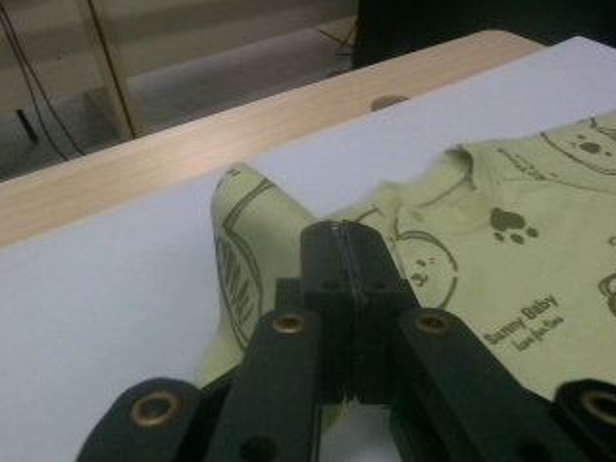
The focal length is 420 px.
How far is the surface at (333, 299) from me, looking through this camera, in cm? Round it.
8 centimetres.
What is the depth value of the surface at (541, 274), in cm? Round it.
23 centimetres.
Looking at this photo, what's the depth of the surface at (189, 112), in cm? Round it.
156 centimetres.
